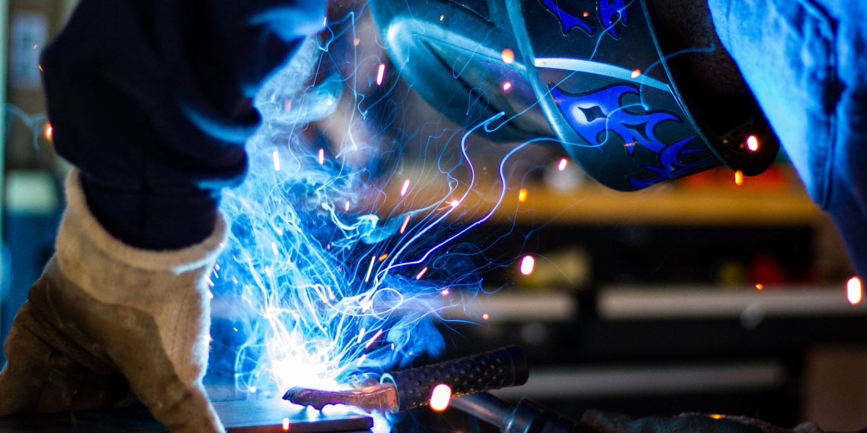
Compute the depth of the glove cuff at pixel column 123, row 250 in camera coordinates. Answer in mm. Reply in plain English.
The estimated depth of the glove cuff at pixel column 123, row 250 from the camera is 885 mm.

